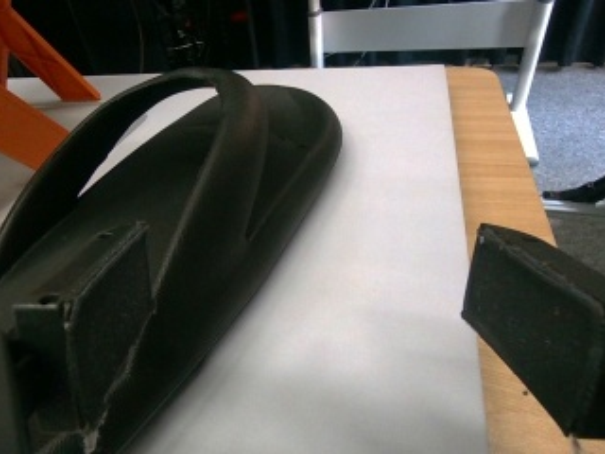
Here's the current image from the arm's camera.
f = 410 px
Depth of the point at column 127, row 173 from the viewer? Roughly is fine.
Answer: Approx. 210 millimeters
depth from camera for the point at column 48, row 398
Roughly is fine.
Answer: Approx. 61 millimeters
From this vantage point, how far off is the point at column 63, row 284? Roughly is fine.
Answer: Approx. 64 millimeters
